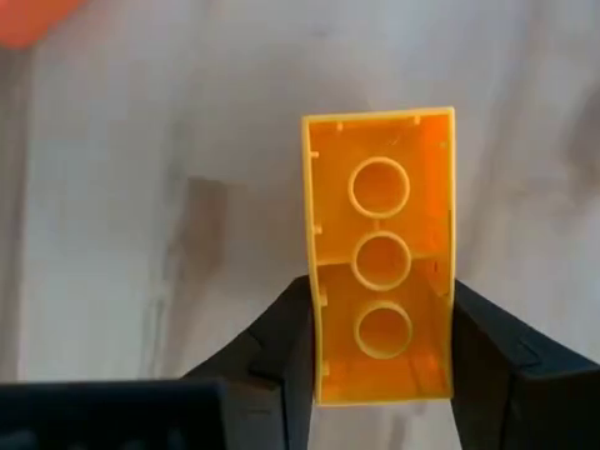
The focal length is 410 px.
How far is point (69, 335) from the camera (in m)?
0.125
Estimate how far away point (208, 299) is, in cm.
12.4
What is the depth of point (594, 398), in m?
0.045
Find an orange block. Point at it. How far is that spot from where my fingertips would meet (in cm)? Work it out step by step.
Where the fingertips would meet: at (373, 293), depth ≈ 10.9 cm
Orange block: at (379, 155), depth ≈ 8.8 cm
Forward = object depth - fingertip depth = 8.8 - 10.9 = -2.1 cm
Right of the fingertips ≈ -0.1 cm
Down from the fingertips ≈ -3.3 cm
Distance = √(forward² + right² + down²) = √((-2.1)² + (-0.1)² + (-3.3)²) = 3.9 cm
